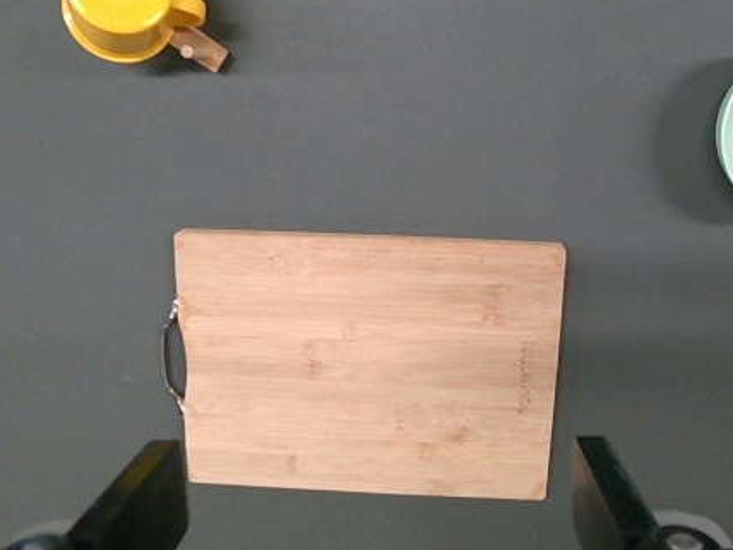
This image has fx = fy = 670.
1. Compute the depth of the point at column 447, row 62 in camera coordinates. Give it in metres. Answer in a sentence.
Along the camera's viewing axis, the point at column 447, row 62 is 0.521 metres out.
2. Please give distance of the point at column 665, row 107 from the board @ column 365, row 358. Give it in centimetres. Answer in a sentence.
Between the point at column 665, row 107 and the board @ column 365, row 358, the distance is 32.7 centimetres.
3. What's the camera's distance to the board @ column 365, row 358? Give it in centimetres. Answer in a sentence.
The board @ column 365, row 358 has a depth from the camera of 58.6 centimetres.
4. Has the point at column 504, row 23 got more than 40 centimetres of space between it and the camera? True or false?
True.
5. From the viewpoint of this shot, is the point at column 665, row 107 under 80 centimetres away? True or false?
True.
